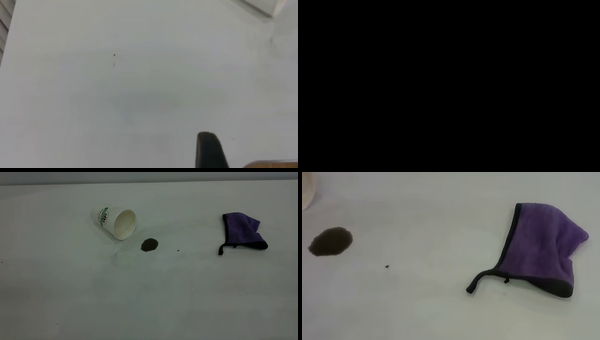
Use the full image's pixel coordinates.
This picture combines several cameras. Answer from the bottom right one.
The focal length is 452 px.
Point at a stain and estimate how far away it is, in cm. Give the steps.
Location: (329, 241)
Edges: (315, 255), (346, 230)
Apparent size = sqrt((346 - 315)^2 + (255 - 230)^2) = 40 px
Physical size: about 5.1 cm
Depth = focal length * physical size / apparent size = 452 * 5.1 / 40 = 57.6 cm
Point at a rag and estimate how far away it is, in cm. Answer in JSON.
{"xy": [541, 248], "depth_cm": 57.1}
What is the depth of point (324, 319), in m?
0.527
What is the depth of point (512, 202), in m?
0.629
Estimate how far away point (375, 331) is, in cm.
52.3
